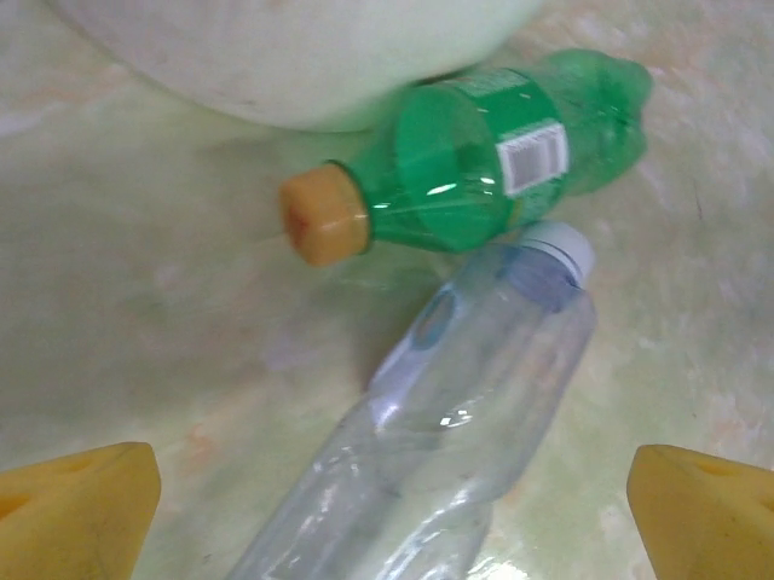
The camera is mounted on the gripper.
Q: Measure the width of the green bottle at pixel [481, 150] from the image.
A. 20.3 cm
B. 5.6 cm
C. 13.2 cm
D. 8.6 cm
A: B
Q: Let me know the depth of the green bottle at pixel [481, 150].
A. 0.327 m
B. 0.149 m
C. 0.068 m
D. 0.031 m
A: B
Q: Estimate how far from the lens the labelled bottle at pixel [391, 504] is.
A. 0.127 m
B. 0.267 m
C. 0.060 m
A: A
